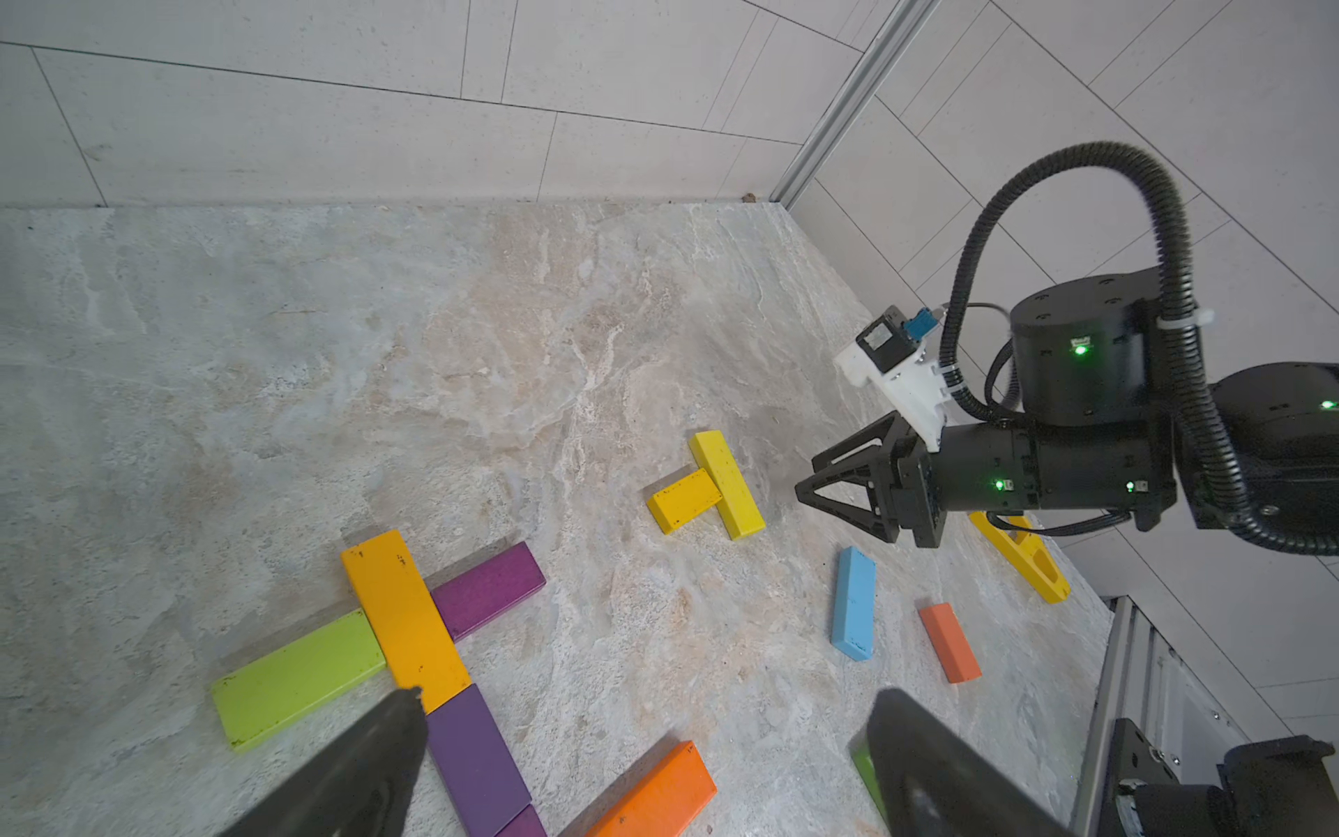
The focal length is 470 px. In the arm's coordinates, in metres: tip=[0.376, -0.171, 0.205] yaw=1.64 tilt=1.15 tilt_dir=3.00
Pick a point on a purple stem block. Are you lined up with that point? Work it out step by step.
Purple stem block: pixel (475, 754)
Where the gripper would land if it went straight down: (498, 767)
Offset right in the picture ≈ -0.012 m
Offset up in the picture ≈ 0.005 m
Picture right, in the arm's axes = (cos(yaw), sin(yaw)) = (cos(1.64), sin(1.64)) = (-0.069, 0.998)
Picture up, in the arm's axes = (-sin(yaw), cos(yaw)) = (-0.998, -0.069)
Move = offset right × picture right + offset up × picture up = -0.012 × (-0.069, 0.998) + 0.005 × (-0.998, -0.069) = (-0.004, -0.012) m
Target = tip + move = (0.376, -0.171) + (-0.004, -0.012) = (0.372, -0.183) m
Length of the move = √((-0.004)² + (-0.012)²) = 0.013 m
Lined up (within 0.02 m)? 0.013 < 0.02, so yes
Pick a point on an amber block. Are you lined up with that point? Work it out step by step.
Amber block: pixel (402, 609)
Where the gripper would land if it went straight down: (498, 767)
Offset right in the picture ≈ -0.060 m
Offset up in the picture ≈ 0.062 m
Picture right, in the arm's axes = (cos(yaw), sin(yaw)) = (cos(1.64), sin(1.64)) = (-0.069, 0.998)
Picture up, in the arm's axes = (-sin(yaw), cos(yaw)) = (-0.998, -0.069)
Move = offset right × picture right + offset up × picture up = -0.060 × (-0.069, 0.998) + 0.062 × (-0.998, -0.069) = (-0.058, -0.064) m
Target = tip + move = (0.376, -0.171) + (-0.058, -0.064) = (0.318, -0.235) m
Length of the move = √((-0.058)² + (-0.064)²) = 0.086 m
Lined up (within 0.02 m)? 0.086 ≥ 0.02, so no
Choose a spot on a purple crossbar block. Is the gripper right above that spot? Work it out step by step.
Purple crossbar block: pixel (489, 590)
Where the gripper would land if it went straight down: (498, 767)
Offset right in the picture ≈ -0.020 m
Offset up in the picture ≈ 0.078 m
Picture right, in the arm's axes = (cos(yaw), sin(yaw)) = (cos(1.64), sin(1.64)) = (-0.069, 0.998)
Picture up, in the arm's axes = (-sin(yaw), cos(yaw)) = (-0.998, -0.069)
Move = offset right × picture right + offset up × picture up = -0.020 × (-0.069, 0.998) + 0.078 × (-0.998, -0.069) = (-0.076, -0.025) m
Target = tip + move = (0.376, -0.171) + (-0.076, -0.025) = (0.300, -0.196) m
Length of the move = √((-0.076)² + (-0.025)²) = 0.080 m
Lined up (within 0.02 m)? 0.080 ≥ 0.02, so no
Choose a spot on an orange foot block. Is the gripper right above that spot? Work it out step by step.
Orange foot block: pixel (653, 794)
Where the gripper would land if it went straight down: (498, 767)
Offset right in the picture ≈ 0.082 m
Offset up in the picture ≈ -0.009 m
Picture right, in the arm's axes = (cos(yaw), sin(yaw)) = (cos(1.64), sin(1.64)) = (-0.069, 0.998)
Picture up, in the arm's axes = (-sin(yaw), cos(yaw)) = (-0.998, -0.069)
Move = offset right × picture right + offset up × picture up = 0.082 × (-0.069, 0.998) + (-0.009) × (-0.998, -0.069) = (0.003, 0.082) m
Target = tip + move = (0.376, -0.171) + (0.003, 0.082) = (0.379, -0.089) m
Length of the move = √(0.003² + 0.082²) = 0.082 m
Lined up (within 0.02 m)? 0.082 ≥ 0.02, so no
